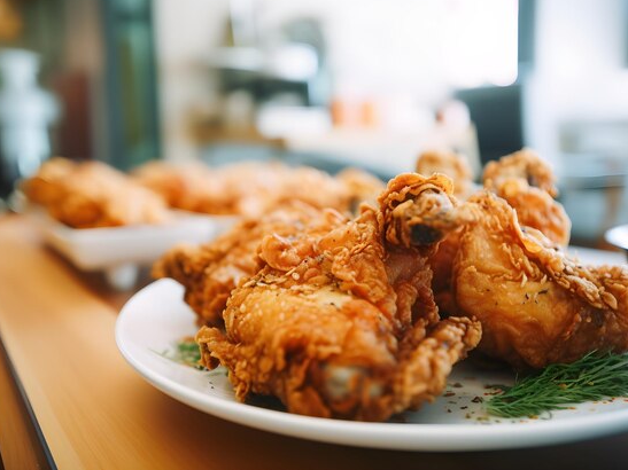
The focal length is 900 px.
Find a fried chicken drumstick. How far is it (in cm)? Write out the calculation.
Position in the image: (348, 312)
Opposite edges: (235, 392), (456, 220)
Size in the image = sqrt((456 - 235)**2 + (392 - 220)**2) = 280 px
Real size ~ 10.9 cm
Depth = focal length * real size / size in the image = 900 * 10.9 / 280 = 35.0 cm
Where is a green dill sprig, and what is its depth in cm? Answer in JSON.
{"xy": [571, 383], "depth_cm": 36.7}
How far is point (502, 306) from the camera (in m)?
0.377
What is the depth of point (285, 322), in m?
0.344
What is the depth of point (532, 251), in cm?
38.4
